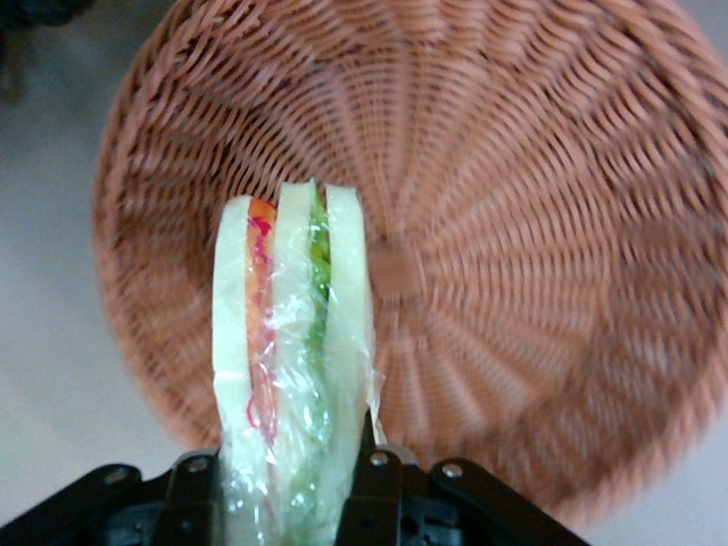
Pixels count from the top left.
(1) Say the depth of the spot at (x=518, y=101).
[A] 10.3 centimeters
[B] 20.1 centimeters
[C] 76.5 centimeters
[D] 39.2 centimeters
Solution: [B]
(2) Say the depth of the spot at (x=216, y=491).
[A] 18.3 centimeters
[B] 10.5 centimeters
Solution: [B]
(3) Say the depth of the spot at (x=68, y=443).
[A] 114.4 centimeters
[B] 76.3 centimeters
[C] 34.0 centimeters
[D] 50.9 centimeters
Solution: [C]
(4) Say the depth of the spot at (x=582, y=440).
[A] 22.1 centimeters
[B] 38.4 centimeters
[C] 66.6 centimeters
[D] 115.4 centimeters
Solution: [A]
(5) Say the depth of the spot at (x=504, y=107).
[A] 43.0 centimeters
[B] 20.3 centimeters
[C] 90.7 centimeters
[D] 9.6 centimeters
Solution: [B]
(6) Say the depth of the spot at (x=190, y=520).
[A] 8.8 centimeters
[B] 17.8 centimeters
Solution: [A]
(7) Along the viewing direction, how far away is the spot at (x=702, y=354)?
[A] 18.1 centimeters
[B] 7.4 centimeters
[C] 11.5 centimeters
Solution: [A]
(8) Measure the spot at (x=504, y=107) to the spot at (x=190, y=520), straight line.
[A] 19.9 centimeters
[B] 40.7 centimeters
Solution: [A]
